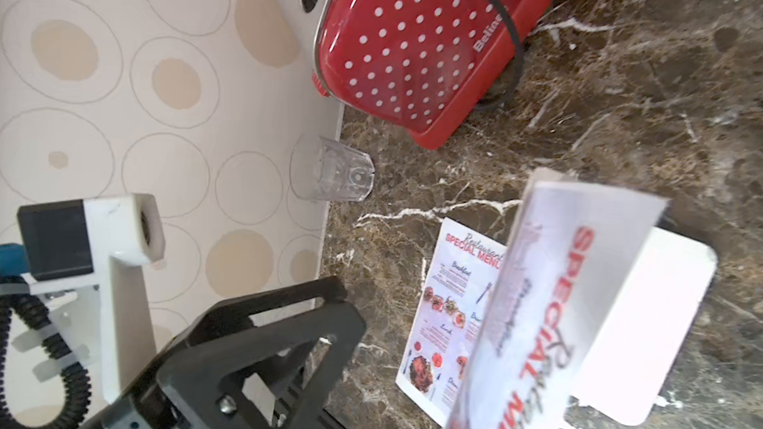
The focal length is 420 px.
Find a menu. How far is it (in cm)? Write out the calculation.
Position in the image: (466, 262)
Opposite edges: (419, 405), (476, 232)
Size in the image = √((476 − 419)² + (405 − 232)²) = 182 px
Actual size ≈ 20.7 cm
Distance = focal length × actual size / size in the image = 420 × 20.7 / 182 = 47.8 cm
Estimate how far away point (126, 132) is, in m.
0.522
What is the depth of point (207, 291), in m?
0.631
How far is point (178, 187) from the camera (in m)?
0.574
